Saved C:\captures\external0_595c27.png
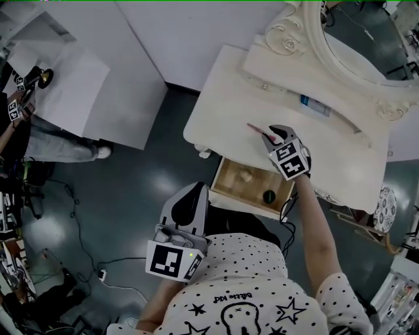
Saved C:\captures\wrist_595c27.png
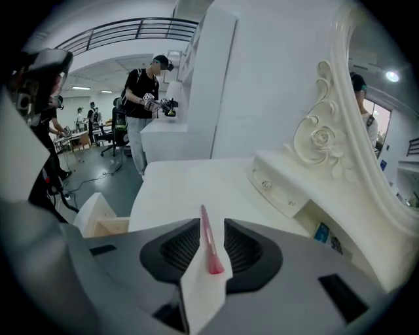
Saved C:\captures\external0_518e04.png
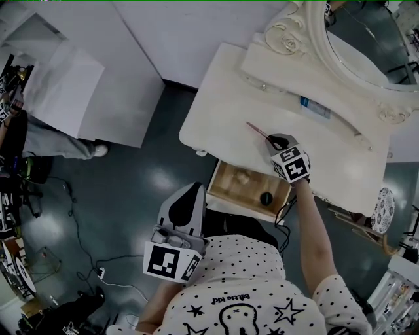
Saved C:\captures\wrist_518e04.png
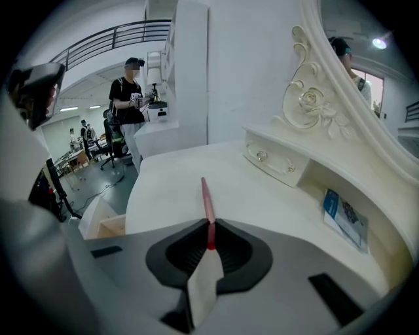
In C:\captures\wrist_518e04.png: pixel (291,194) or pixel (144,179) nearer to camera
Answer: Pixel (291,194)
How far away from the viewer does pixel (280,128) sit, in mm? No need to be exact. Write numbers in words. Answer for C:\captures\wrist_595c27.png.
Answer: Three hundred seventeen millimetres
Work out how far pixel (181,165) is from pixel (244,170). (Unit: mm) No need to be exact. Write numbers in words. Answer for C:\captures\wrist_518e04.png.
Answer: One hundred fifty-eight millimetres
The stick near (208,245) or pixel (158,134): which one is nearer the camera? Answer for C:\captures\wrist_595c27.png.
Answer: The stick near (208,245)
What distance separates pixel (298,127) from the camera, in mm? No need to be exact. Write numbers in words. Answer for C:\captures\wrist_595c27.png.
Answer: Two hundred twenty-two millimetres
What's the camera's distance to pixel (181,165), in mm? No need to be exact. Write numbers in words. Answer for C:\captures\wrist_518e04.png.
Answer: Two hundred fifty millimetres
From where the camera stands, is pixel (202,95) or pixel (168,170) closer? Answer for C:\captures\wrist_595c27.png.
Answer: Pixel (168,170)
